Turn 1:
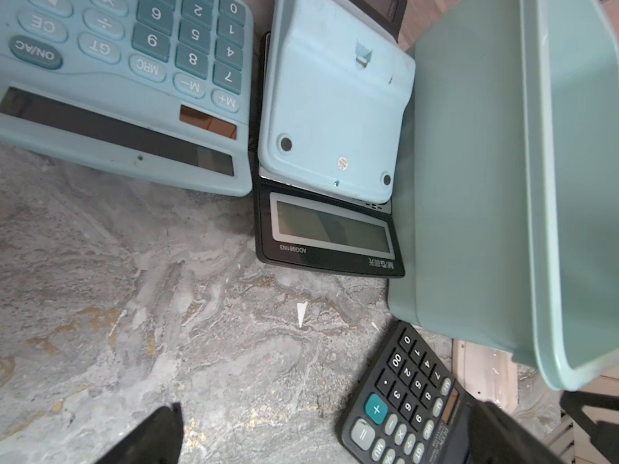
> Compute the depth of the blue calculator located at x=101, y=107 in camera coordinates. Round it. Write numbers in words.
Fifteen centimetres.
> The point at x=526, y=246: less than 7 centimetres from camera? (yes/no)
No.
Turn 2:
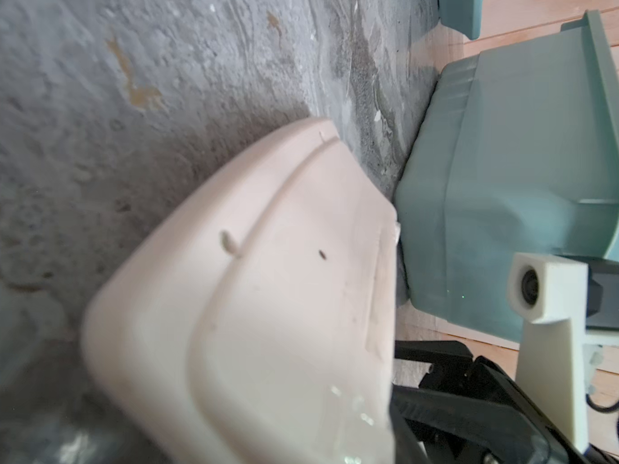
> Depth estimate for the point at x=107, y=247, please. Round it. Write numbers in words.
Seven centimetres.
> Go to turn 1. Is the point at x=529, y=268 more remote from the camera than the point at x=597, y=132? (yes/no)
No.
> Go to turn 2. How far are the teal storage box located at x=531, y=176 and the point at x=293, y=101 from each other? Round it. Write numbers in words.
Sixteen centimetres.
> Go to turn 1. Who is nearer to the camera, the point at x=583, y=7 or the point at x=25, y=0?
The point at x=25, y=0.
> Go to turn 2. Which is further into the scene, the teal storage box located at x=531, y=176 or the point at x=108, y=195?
The teal storage box located at x=531, y=176.
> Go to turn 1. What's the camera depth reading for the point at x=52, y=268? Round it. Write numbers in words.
Sixteen centimetres.
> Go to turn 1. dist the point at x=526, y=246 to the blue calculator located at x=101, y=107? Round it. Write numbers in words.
Twenty-three centimetres.
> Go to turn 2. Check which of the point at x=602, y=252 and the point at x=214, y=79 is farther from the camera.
The point at x=602, y=252.
